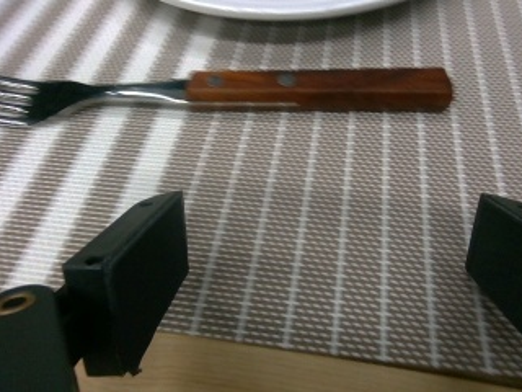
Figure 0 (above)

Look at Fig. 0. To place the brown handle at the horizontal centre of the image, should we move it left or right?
Left.

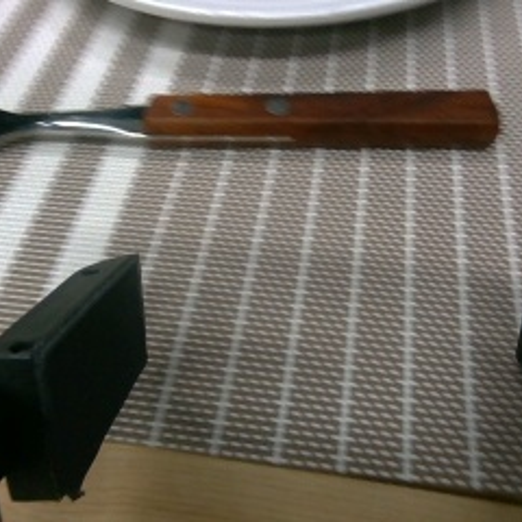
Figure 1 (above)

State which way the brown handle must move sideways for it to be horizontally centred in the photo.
Left.

